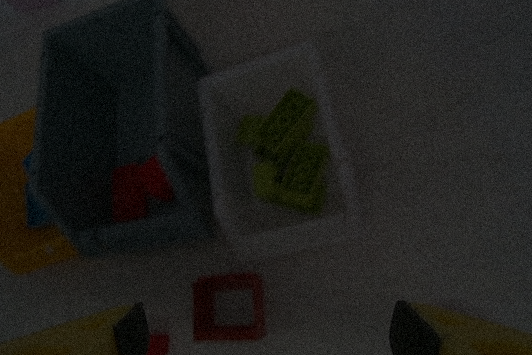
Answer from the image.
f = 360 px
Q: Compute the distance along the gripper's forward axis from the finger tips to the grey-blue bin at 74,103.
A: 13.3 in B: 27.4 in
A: A
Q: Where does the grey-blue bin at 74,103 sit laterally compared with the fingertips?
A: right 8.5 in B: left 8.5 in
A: B
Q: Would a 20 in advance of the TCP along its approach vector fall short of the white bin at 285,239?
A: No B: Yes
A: A
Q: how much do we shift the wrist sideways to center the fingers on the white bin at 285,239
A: Right 0.7 in.
